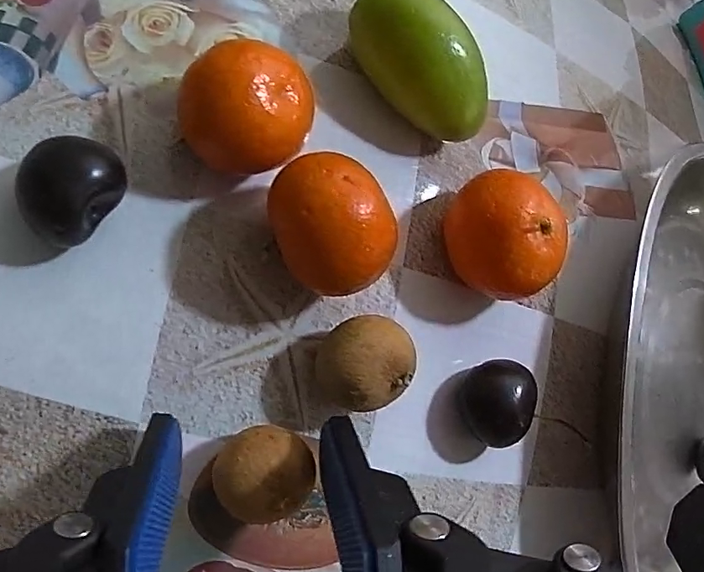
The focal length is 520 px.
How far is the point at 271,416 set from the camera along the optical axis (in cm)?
13.6

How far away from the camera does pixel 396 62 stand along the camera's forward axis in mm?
142

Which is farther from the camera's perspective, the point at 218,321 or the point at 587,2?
the point at 587,2

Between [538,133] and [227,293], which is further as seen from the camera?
[538,133]

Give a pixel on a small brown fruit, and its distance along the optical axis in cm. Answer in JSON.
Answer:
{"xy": [263, 473], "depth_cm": 11.4}

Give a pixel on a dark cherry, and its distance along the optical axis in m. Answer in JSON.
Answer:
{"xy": [495, 403], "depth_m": 0.146}

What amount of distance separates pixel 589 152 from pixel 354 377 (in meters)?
0.153

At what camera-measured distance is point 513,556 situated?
0.255ft

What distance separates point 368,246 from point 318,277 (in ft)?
0.046

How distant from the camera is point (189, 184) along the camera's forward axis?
13.6cm

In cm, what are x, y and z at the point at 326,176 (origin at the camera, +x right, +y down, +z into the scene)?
(-0.5, -2.5, 11.7)

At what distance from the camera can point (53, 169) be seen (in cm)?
10.3

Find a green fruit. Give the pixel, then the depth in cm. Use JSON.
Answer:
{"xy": [418, 59], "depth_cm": 14.0}

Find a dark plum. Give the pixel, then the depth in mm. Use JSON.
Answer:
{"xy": [68, 191], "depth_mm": 104}

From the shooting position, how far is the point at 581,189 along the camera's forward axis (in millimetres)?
198

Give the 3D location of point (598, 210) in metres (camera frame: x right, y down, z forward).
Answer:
(0.106, -0.031, 0.200)

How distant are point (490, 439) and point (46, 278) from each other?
0.135 m

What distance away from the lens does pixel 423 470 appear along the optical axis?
0.499 feet

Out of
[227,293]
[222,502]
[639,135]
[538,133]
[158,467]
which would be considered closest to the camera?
[158,467]

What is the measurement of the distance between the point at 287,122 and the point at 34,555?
0.351 ft

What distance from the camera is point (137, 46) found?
0.135 m
